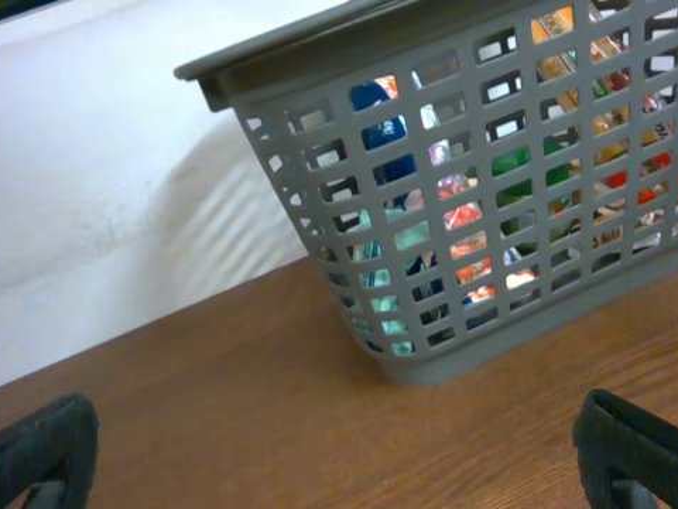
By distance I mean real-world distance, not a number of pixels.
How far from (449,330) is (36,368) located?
22.66 inches

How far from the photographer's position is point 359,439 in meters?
0.348

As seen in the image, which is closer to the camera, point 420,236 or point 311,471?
point 420,236

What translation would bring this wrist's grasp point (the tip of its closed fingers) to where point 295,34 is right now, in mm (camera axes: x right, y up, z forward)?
(-21, 133, 112)

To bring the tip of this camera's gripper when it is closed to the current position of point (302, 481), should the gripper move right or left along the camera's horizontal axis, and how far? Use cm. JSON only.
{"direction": "left", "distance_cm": 2.8}

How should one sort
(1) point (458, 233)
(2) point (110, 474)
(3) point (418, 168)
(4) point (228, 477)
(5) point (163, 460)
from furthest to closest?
(5) point (163, 460) → (4) point (228, 477) → (1) point (458, 233) → (3) point (418, 168) → (2) point (110, 474)

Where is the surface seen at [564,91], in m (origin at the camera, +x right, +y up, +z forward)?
(0.133, 0.096, 0.265)

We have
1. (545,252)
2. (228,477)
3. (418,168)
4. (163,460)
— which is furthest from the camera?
(163,460)

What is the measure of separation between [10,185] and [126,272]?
0.524 feet

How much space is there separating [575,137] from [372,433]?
255 mm

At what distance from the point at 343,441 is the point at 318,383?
0.243 feet

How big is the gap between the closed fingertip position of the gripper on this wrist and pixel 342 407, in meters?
0.301

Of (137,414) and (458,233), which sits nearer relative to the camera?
(458,233)

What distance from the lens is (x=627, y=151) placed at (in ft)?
0.988

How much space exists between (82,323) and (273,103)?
1.686 feet

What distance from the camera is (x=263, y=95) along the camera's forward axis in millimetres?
237

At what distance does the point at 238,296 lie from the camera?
24.43 inches

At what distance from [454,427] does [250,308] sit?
32.1 centimetres

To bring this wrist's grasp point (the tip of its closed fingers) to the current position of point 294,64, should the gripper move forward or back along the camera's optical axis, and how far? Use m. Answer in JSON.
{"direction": "forward", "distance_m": 0.127}

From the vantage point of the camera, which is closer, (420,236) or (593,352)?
(420,236)

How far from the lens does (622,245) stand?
345 mm

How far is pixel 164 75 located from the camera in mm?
532

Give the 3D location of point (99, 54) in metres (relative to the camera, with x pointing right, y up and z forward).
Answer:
(-0.263, 0.220, 0.510)

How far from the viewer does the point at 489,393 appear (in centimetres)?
34.3

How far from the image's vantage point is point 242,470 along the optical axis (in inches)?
14.10

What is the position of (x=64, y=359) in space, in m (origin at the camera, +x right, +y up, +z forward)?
(-0.371, -0.142, 0.627)

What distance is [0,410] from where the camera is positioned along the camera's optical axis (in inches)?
22.15
